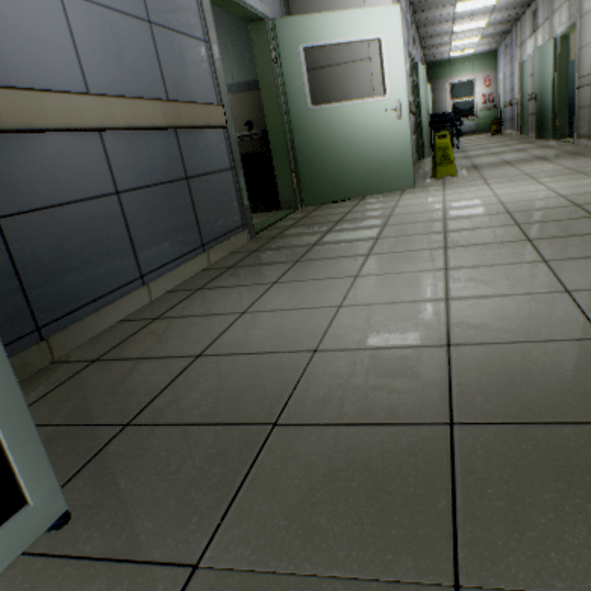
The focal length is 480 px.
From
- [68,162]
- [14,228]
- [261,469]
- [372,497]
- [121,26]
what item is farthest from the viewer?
[121,26]

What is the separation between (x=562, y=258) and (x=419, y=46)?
48.5ft

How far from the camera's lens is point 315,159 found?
5.85 metres

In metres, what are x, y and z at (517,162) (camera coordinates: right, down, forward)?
(3.46, -2.04, 7.39)

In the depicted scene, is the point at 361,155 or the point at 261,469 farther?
the point at 361,155

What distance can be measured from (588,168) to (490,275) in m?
4.19

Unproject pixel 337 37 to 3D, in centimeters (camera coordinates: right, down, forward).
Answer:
(49, -288, 554)

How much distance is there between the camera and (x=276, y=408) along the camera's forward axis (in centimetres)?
149

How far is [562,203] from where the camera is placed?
379 cm

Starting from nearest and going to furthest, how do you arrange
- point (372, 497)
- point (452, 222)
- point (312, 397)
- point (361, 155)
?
point (372, 497), point (312, 397), point (452, 222), point (361, 155)

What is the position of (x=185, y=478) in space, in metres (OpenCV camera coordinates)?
(-0.28, 0.47, 1.24)

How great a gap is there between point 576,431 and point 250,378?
1.04 metres

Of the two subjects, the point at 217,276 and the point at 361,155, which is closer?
the point at 217,276

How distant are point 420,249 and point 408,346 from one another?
4.97 feet

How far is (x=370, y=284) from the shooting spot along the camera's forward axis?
2576 millimetres

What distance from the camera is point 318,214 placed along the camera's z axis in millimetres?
5408

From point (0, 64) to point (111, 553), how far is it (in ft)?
6.82

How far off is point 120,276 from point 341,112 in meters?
3.91

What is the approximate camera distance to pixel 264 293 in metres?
2.75

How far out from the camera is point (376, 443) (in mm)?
1228

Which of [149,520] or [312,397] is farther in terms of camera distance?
[312,397]

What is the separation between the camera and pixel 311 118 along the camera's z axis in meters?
5.73

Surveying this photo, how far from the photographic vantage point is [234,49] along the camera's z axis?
21.0 feet
